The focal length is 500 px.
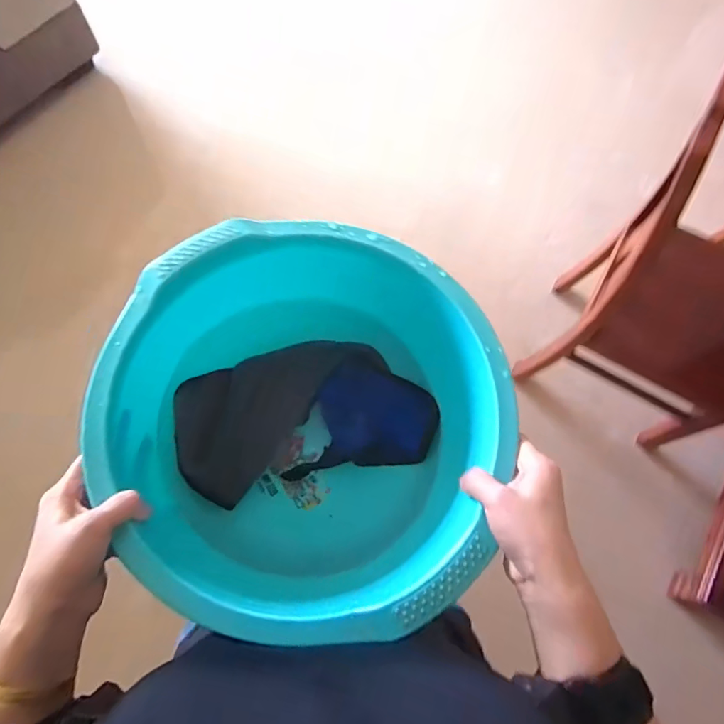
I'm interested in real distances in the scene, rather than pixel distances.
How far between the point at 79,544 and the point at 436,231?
184.2cm

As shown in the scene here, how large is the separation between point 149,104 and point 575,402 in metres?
2.034

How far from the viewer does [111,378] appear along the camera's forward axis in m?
0.410

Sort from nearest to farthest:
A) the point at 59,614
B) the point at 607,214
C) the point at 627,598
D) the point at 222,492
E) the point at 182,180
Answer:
the point at 59,614
the point at 222,492
the point at 627,598
the point at 607,214
the point at 182,180

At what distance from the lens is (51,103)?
6.247 feet

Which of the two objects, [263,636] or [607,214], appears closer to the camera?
[263,636]

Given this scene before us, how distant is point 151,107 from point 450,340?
83.73 inches

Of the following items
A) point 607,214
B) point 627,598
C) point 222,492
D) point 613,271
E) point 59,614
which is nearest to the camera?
point 59,614

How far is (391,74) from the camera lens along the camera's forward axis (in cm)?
196.1

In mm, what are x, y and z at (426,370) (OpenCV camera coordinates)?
(69, 9, 533)

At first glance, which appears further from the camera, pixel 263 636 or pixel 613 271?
pixel 613 271

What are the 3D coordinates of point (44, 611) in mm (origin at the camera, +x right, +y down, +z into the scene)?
(-207, 162, 325)

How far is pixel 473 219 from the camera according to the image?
6.256 ft

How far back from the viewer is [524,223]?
1.798 metres

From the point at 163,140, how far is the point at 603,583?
2380 millimetres

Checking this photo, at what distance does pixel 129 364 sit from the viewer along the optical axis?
42.5cm

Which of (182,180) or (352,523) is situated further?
(182,180)

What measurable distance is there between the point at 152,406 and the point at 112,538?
0.477 ft

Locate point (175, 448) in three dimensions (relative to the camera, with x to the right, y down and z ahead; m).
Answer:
(-0.187, 0.086, 0.496)

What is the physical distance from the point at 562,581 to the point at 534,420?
1355 mm

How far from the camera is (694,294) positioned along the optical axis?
4.750ft

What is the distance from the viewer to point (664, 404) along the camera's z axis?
1.367m

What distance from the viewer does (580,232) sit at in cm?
170.1
